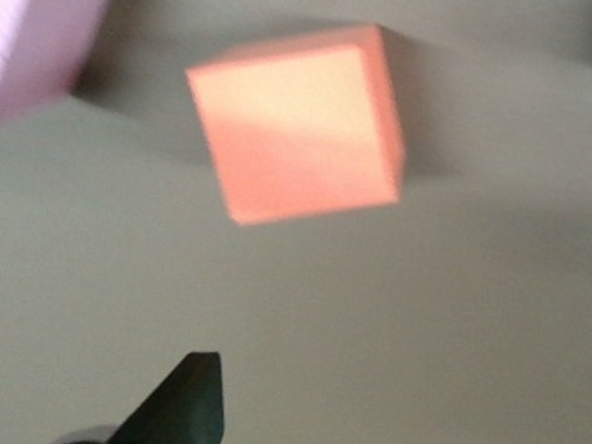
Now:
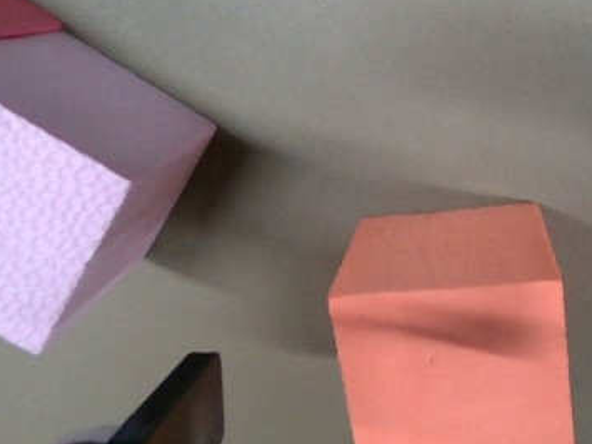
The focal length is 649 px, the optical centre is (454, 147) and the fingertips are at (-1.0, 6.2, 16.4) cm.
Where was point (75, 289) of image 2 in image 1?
[0, 82]
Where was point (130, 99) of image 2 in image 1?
out of view
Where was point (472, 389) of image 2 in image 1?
[308, 141]
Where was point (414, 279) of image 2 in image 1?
[258, 58]
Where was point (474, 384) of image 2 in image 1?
[308, 136]
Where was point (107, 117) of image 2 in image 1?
out of view
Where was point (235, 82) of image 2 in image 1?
out of view
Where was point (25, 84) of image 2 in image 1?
out of view
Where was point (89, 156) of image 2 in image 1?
out of view
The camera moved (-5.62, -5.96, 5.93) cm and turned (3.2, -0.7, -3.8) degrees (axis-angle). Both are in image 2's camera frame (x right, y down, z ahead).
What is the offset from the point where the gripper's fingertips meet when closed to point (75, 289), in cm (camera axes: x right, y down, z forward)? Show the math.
Match in image 1: (0, 82)
Lens distortion: small
Corrected for the turn = (0, 82) rotated by (-3.2, 0.7, 3.8) degrees = (18, 90)
Disparity in y = 90 - 289 = -199 px
Pixels from centre = 90 - 147 = -57 px
Depth = (focal length × move down - pixels from centre × move ahead) / disparity = (649 × (-5.96) - (-57) × 5.93) / (-199) = (-3868.04 - (-338.01)) / (-199) = -3530.03 / (-199) = 17.7 cm
Right of the camera = (x - centre x) × depth / focal length = (75 - 454) × 17.7 / 649 = -10.3 cm
Down from the camera = (y - centre y) × depth / focal length = (289 - 147) × 17.7 / 649 = 3.9 cm
Offset = (right, down, depth) - fingertips = (-10.3, 3.9, 17.7) - (-1.0, 6.2, 16.4) = (-9.3, -2.3, 1.3) cm
Between the fingers? no
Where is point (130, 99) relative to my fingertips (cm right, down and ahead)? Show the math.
Match in image 1: out of view, so can't triangulate
Estimated depth ≈ 19.9 cm
Right of the camera = (x - centre x) × depth / focal length = (130 - 454) × 19.9 / 649 = -9.9 cm
Down from the camera = (y - centre y) × depth / focal length = (99 - 147) × 19.9 / 649 = -1.5 cm
Offset = (right, down, depth) - fingertips = (-9.9, -1.5, 19.9) - (-1.0, 6.2, 16.4) = (-8.9, -7.7, 3.5) cm
Between the fingers? no
